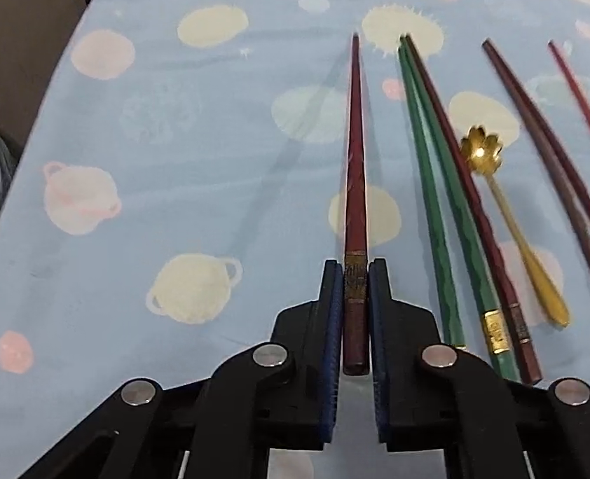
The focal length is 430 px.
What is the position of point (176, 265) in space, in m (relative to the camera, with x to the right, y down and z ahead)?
(-0.056, 0.013, 0.197)

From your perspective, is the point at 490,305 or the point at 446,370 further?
the point at 490,305

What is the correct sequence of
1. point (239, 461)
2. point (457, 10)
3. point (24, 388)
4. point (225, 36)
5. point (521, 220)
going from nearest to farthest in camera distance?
point (239, 461)
point (24, 388)
point (521, 220)
point (225, 36)
point (457, 10)

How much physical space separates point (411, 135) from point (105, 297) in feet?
0.60

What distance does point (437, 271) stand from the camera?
0.20 meters

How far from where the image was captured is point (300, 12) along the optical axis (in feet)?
0.94

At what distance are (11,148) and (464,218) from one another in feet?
3.22

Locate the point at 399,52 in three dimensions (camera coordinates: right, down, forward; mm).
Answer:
(69, -125, 265)

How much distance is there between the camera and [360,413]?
0.552 feet

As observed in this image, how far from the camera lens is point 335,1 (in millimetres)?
293

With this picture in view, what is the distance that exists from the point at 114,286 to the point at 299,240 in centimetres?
9.1

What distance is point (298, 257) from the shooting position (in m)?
0.20

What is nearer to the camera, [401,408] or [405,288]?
[401,408]

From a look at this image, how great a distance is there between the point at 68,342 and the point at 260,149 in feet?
0.46

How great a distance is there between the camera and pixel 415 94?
0.25 meters

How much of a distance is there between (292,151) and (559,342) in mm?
169

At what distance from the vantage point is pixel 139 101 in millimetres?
242

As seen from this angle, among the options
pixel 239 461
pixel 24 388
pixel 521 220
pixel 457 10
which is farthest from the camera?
pixel 457 10

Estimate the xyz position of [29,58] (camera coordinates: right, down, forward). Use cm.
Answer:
(-52.2, -30.9, 65.7)

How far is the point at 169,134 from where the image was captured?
0.23m

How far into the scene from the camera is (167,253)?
0.656ft

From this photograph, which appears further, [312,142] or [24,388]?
[312,142]

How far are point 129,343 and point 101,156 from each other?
106mm
